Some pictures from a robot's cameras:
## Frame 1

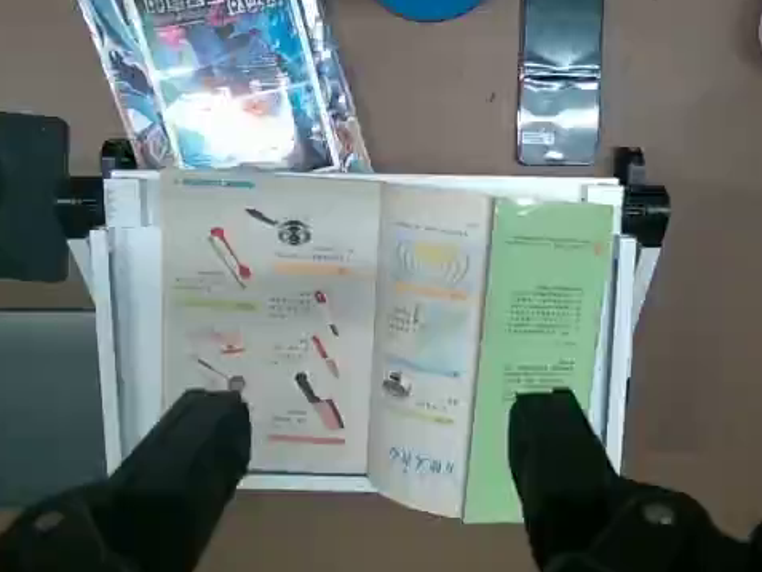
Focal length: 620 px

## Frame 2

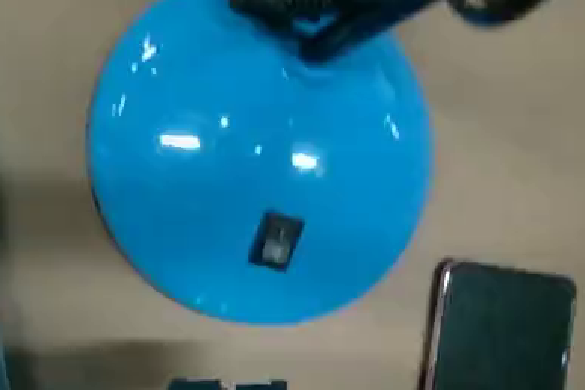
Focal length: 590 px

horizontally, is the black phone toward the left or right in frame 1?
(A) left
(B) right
B
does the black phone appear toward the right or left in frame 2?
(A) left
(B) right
B
